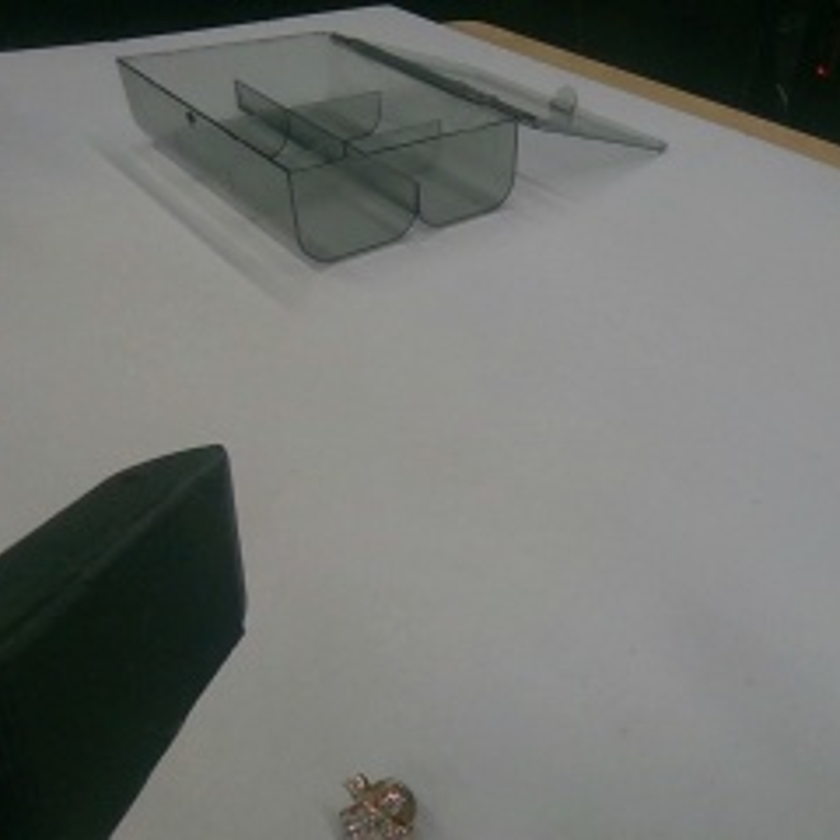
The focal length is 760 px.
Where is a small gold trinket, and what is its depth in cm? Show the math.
Pixel: (376, 806)
Opposite edges: (348, 806), (414, 806)
Size in pixels = 414 - 348 = 66 px
Real size ≈ 1.4 cm
Distance = focal length · real size / size in pixels = 760 · 1.4 / 66 = 16.1 cm
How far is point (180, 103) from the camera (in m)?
0.35
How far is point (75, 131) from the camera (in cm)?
43.5
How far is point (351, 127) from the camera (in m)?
0.44
